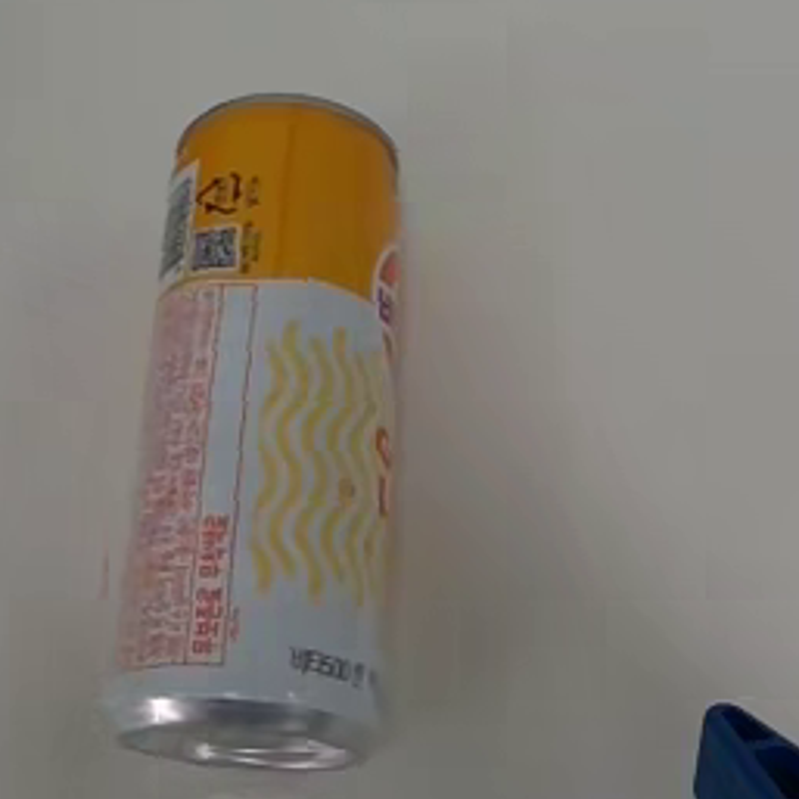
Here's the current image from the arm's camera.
Q: Planning a pinch grasp: is the can narrower than the 3 in finger gap?
A: yep
Q: What's the overall length of the can, in inches?
A: approximately 5.5 in
Q: How far away does the can sit from the point where this was shot, in inches?
A: approximately 9.0 in
